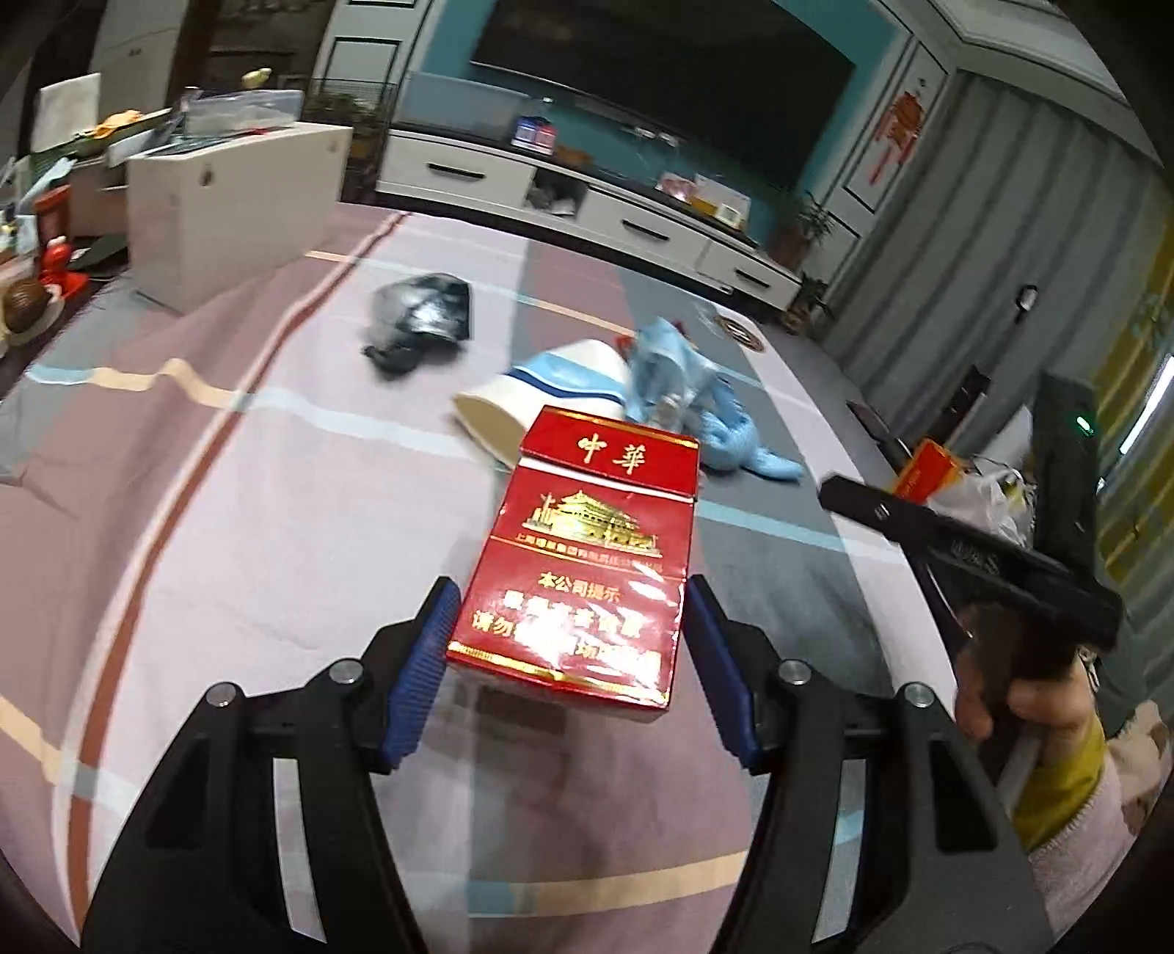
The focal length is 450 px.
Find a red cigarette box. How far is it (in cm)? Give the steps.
Location: (588, 558)
Edge pixels: (488, 536), (687, 578)
Apparent size = sqrt((687 - 488)**2 + (578 - 536)**2) = 203 px
Actual size ~ 5.3 cm
Distance = focal length * actual size / apparent size = 450 * 5.3 / 203 = 11.7 cm
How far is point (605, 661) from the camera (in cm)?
9.7
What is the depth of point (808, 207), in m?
1.892
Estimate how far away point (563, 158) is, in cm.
154.3
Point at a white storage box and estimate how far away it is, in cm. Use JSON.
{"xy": [228, 213], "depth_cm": 20.9}
